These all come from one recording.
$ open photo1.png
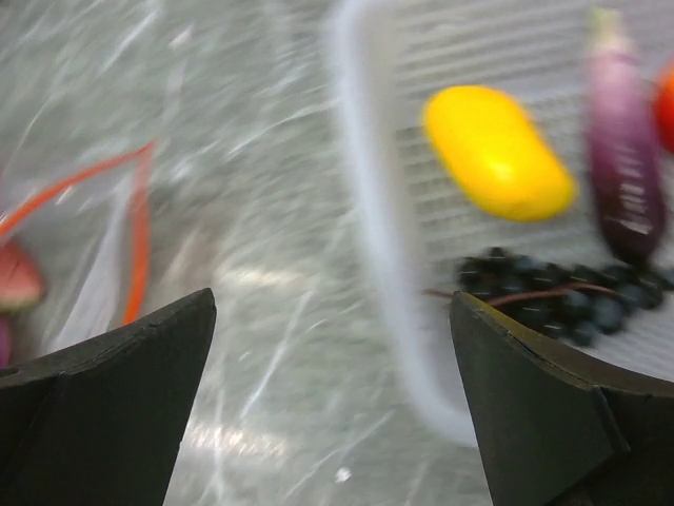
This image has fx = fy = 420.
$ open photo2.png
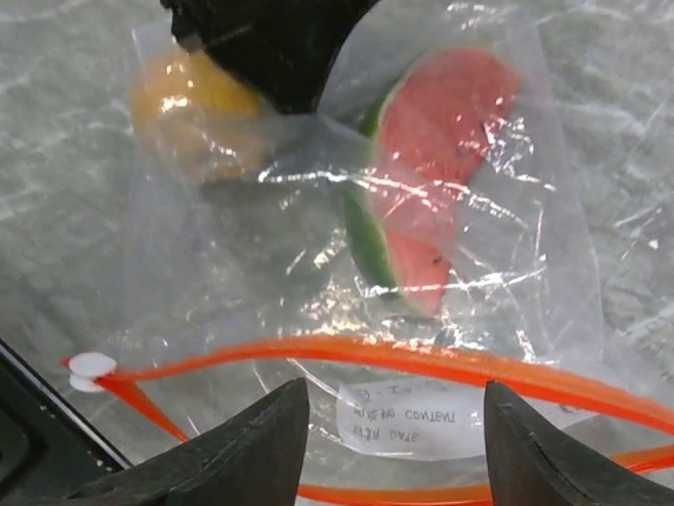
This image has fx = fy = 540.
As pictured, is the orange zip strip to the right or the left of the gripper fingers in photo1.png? left
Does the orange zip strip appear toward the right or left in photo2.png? right
